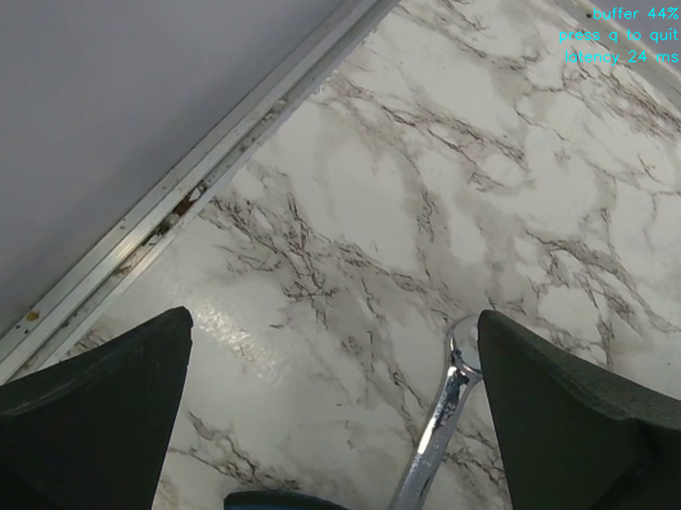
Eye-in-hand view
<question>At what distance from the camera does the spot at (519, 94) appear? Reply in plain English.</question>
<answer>Close to 430 mm.</answer>
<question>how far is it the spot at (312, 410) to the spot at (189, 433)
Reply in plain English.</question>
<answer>The distance is about 77 mm.</answer>
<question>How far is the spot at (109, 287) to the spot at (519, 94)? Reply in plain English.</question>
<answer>roughly 359 mm</answer>
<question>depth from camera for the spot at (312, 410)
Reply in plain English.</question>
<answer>The camera is 327 mm from the spot at (312, 410).</answer>
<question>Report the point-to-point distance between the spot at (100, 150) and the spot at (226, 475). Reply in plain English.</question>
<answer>I get 209 mm.</answer>
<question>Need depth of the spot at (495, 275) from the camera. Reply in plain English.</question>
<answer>The depth is 381 mm.</answer>
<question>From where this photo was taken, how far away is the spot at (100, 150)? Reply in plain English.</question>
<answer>Approximately 300 mm.</answer>
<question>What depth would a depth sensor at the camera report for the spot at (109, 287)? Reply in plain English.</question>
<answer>Maybe 333 mm.</answer>
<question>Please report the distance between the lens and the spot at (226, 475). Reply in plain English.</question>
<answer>Somewhere near 307 mm.</answer>
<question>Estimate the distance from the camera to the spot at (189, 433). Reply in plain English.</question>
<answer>Depth: 309 mm.</answer>
